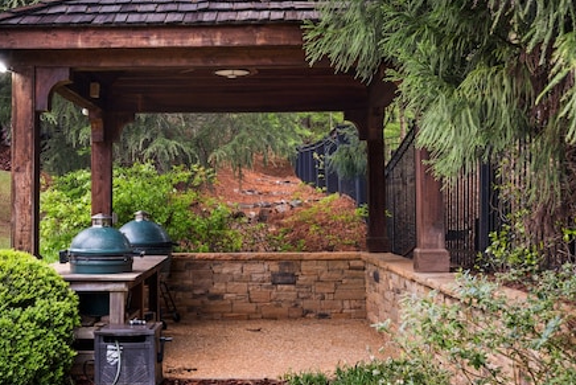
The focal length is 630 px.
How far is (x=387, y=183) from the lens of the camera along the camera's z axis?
818 centimetres

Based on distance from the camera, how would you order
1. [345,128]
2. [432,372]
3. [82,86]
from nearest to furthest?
1. [432,372]
2. [82,86]
3. [345,128]

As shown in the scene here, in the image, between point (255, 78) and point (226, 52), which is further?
point (255, 78)

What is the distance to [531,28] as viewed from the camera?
2.33 m

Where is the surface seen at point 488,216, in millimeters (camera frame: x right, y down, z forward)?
(1559, 188, 5075)

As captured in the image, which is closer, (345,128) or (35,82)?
(35,82)

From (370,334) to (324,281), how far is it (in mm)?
1066

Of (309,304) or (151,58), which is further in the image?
(309,304)

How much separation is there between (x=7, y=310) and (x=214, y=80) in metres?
3.74

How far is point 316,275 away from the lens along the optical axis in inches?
285

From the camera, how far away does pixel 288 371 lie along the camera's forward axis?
191 inches

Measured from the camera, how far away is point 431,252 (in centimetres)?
504

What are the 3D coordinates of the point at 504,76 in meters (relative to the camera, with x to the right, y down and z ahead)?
(0.91, -0.49, 2.76)

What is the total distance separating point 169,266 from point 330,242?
3072 mm

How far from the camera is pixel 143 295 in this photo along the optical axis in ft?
18.6

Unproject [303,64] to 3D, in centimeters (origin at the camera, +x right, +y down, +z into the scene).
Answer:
(12, -102, 510)

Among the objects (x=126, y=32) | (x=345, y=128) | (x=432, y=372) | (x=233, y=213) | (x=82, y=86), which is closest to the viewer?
(x=432, y=372)

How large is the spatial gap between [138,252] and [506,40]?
4.49 meters

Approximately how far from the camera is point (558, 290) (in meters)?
2.63

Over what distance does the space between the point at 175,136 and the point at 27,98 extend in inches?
226

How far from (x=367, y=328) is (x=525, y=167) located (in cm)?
354

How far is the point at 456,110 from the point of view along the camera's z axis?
2.79 metres

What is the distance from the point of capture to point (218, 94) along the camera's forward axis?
7.48 metres
